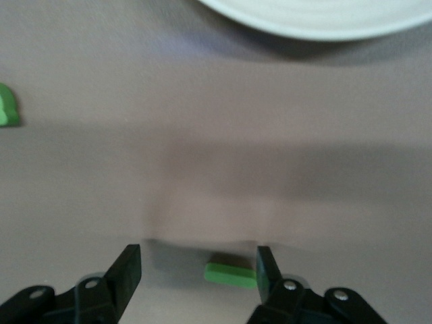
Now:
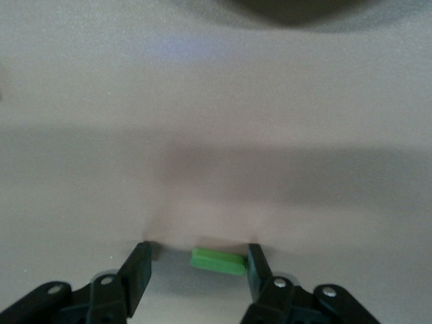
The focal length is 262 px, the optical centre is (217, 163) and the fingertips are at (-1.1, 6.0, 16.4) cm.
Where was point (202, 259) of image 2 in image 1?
[215, 274]
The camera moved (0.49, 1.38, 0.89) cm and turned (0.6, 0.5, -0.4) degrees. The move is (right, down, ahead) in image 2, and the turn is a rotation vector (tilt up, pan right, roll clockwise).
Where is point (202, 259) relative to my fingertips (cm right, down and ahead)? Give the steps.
Same point in image 1: (215, 274)
Lens distortion: small
Corrected for the turn = (215, 274) rotated by (-0.6, -0.5, 0.4) degrees = (212, 277)
Parallax in y = 277 − 259 = 18 px
Pixels from centre = 277 − 163 = 114 px
Depth = (focal length × move down − pixels from centre × move ahead) ÷ parallax = (262 × 1.38 − 114 × 0.89) ÷ 18 = (361.56 − 101.46) ÷ 18 = 260.1 ÷ 18 = 14.5 cm
Right of the camera = (x − centre x) × depth ÷ focal length = (202 − 217) × 14.5 ÷ 262 = -0.8 cm
Down from the camera = (y − centre y) × depth ÷ focal length = (259 − 163) × 14.5 ÷ 262 = 5.3 cm
From the fingertips = (right, down, depth) − fingertips = (-0.8, 5.3, 14.5) − (-1.1, 6.0, 16.4) = (0.3, -0.7, -1.9) cm
Between the fingers? yes
